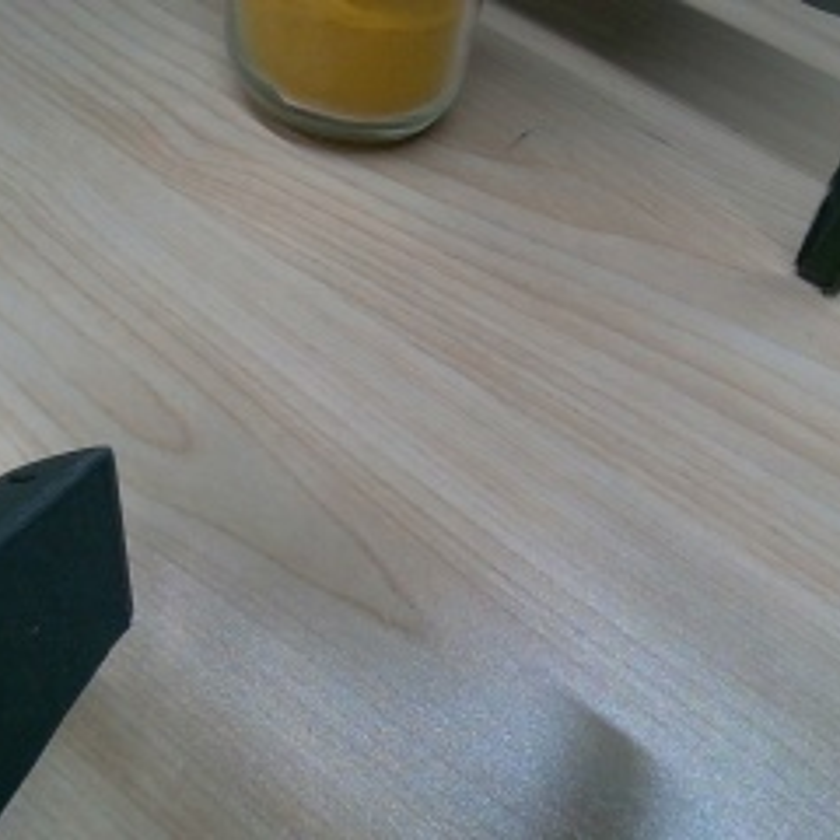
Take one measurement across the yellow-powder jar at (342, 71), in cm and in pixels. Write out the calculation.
Real size ≈ 3.3 cm
Edges: (239, 71), (463, 71)
Size in pixels = 463 - 239 = 224 px
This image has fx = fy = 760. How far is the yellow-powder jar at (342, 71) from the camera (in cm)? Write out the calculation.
Depth = focal length * real size / size in pixels = 760 * 3.3 / 224 = 11.2 cm
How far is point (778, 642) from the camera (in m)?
0.080
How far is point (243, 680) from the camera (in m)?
0.066
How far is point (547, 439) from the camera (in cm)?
9.0
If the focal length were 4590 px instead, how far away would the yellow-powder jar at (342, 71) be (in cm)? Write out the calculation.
Depth = focal length * real size / size in pixels = 4590 * 3.3 / 224 = 67.6 cm
